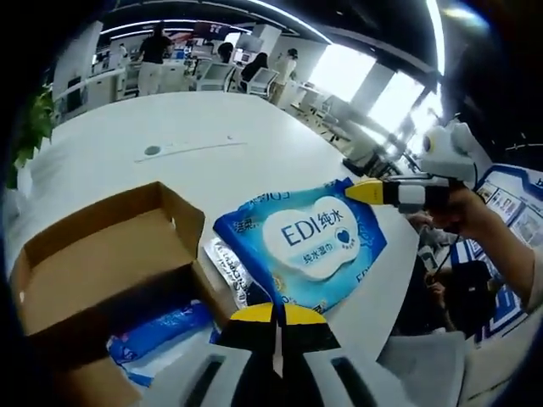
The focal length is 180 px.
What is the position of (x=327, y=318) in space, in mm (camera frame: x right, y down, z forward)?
(70, 145, 233)

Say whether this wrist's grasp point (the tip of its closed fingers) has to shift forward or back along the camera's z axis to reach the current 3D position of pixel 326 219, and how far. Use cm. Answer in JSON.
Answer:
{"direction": "forward", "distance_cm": 4.7}

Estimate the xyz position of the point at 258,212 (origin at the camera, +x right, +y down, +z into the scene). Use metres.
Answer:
(-0.017, -0.007, 0.142)

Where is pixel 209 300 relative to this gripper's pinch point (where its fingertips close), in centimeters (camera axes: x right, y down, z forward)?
(-5.5, 1.4, 0.3)

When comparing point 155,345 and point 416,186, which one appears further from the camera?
point 416,186

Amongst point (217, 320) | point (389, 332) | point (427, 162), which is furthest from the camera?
point (389, 332)

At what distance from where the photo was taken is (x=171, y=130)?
0.380 meters

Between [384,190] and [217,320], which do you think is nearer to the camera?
[217,320]

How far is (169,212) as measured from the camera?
0.623 feet

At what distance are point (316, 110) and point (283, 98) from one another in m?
0.845

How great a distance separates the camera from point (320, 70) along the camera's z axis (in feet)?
11.053

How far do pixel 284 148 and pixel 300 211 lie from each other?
41.0cm

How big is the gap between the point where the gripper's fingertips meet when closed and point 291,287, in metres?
0.011

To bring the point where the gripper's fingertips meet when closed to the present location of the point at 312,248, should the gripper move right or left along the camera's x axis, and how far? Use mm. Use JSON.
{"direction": "right", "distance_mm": 30}

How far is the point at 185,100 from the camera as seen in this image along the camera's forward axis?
54.7 centimetres

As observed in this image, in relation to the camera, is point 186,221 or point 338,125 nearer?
point 186,221

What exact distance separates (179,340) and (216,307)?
0.059 meters

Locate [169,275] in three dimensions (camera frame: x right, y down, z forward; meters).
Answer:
(-0.088, 0.043, 0.118)

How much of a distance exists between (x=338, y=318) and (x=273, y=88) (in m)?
3.525

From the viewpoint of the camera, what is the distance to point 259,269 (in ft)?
0.382

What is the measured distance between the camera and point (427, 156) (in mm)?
164

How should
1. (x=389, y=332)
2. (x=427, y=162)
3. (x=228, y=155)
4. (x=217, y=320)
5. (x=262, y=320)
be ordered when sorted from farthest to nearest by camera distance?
(x=228, y=155), (x=389, y=332), (x=427, y=162), (x=217, y=320), (x=262, y=320)

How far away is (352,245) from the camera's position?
6.70 inches

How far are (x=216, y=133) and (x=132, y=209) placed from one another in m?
0.341

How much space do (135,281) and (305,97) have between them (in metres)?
4.574

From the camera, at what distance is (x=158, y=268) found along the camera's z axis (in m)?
0.112

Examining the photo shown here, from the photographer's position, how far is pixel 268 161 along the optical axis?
0.432m
